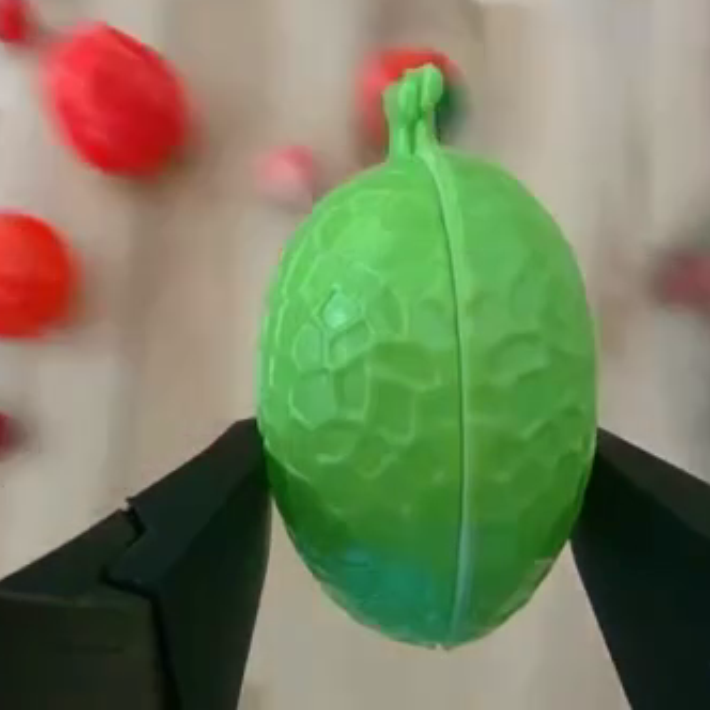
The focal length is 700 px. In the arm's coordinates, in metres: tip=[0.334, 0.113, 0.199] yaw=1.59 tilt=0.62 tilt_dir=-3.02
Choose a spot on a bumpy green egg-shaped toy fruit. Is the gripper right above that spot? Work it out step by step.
Bumpy green egg-shaped toy fruit: pixel (426, 368)
Spot straight below the gripper: (415, 453)
Error right in the image ≈ 0.001 m
Error up in the image ≈ 0.006 m
Image right, in the arm's axes = (cos(yaw), sin(yaw)) = (cos(1.59), sin(1.59)) = (-0.019, 1.000)
Image up, in the arm's axes = (-sin(yaw), cos(yaw)) = (-1.000, -0.019)
Move = error right × image right + error up × image up = 0.001 × (-0.019, 1.000) + 0.006 × (-1.000, -0.019) = (-0.006, 0.001) m
Target = tip + move = (0.334, 0.113) + (-0.006, 0.001) = (0.328, 0.114) m
Length of the move = √((-0.006)² + 0.001²) = 0.006 m
Lined up (within 0.02 m)? 0.006 < 0.02, so yes
